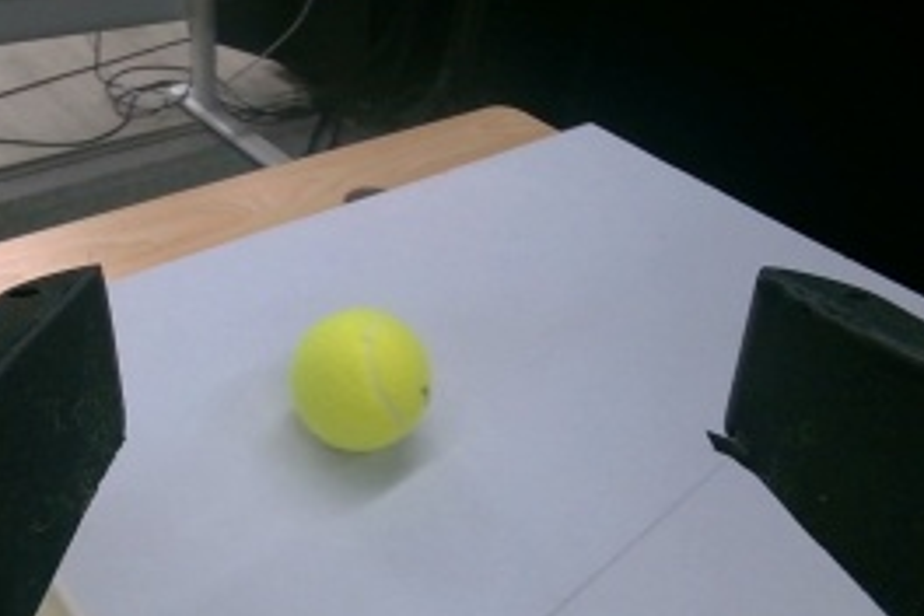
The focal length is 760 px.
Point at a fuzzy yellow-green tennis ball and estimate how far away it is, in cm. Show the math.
Pixel: (358, 365)
Endpoints: (360, 309), (360, 449)
Span in pixels = 449 - 309 = 140 px
Real span ≈ 6.3 cm
Depth = focal length * real span / span in pixels = 760 * 6.3 / 140 = 34.2 cm
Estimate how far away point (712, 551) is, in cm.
35.0
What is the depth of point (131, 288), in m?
0.429
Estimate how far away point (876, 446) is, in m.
0.078
